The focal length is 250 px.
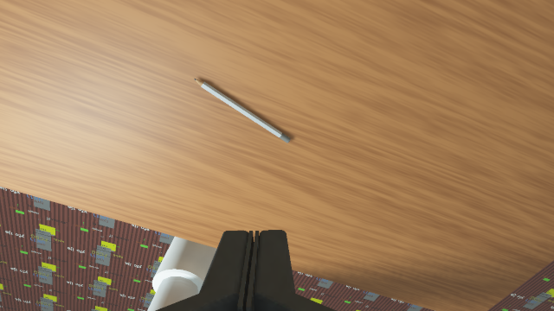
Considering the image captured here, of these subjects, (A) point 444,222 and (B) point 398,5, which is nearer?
(B) point 398,5

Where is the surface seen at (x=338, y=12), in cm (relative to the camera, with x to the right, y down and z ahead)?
(6.1, -14.1, 25.0)

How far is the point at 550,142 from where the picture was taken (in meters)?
0.309

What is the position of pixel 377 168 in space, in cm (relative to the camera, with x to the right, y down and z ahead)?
(13.1, 1.7, 33.1)

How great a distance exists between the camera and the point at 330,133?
12.17 inches

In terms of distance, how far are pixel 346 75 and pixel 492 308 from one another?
2.266m

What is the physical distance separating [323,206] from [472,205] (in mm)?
207

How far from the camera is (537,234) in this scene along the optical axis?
0.377 meters

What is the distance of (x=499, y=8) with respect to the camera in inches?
9.67

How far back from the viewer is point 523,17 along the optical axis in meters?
0.249

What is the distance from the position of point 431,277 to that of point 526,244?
145 mm

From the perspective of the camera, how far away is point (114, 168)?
13.32 inches

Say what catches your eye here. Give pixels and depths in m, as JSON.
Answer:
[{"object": "pencil", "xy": [243, 111], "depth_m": 0.291}]

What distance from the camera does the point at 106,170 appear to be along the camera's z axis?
340mm

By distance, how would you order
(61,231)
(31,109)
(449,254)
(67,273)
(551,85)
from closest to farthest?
(551,85) → (31,109) → (449,254) → (61,231) → (67,273)

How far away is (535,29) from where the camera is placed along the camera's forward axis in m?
0.254

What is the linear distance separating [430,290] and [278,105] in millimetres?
422

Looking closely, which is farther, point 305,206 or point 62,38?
point 305,206
